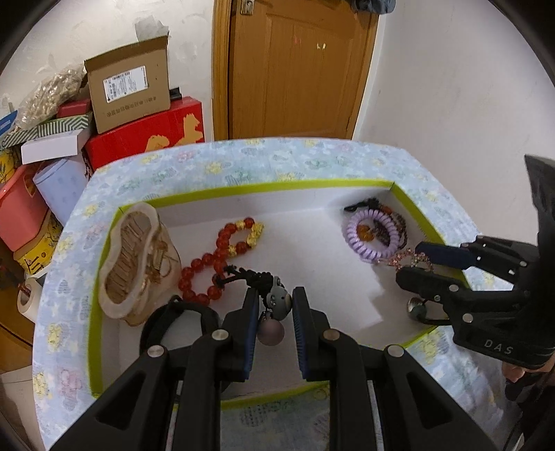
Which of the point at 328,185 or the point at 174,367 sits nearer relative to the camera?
the point at 174,367

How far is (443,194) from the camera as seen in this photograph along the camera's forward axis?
10.82 inches

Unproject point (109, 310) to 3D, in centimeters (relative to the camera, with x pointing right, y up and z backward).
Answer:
(-9.9, -4.3, -9.4)

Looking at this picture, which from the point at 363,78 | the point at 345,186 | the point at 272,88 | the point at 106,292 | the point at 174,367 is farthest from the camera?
the point at 363,78

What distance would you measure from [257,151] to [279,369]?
0.263 m

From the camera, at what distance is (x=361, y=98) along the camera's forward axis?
1033mm

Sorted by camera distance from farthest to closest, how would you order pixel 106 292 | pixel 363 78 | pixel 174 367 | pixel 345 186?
1. pixel 363 78
2. pixel 345 186
3. pixel 106 292
4. pixel 174 367

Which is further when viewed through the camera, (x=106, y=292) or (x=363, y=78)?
(x=363, y=78)

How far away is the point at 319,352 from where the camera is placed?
7.2 cm

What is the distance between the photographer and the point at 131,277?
0.388 feet

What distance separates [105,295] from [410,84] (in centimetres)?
141.4

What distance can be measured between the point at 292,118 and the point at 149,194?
922 millimetres

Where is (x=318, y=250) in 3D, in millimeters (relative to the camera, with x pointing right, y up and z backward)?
(36, -10, -174)

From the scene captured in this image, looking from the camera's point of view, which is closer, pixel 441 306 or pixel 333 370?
pixel 333 370

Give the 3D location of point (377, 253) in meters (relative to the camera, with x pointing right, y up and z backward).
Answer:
(0.089, -0.013, -0.168)

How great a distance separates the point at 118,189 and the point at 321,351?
0.280 meters

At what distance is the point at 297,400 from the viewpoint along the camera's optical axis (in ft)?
0.330

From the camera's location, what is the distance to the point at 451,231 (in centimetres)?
21.5

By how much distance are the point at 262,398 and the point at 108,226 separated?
0.212 m

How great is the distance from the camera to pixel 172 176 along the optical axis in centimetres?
23.3

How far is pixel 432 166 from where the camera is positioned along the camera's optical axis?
90.1 cm

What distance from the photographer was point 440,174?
872 millimetres

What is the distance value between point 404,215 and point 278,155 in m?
0.179
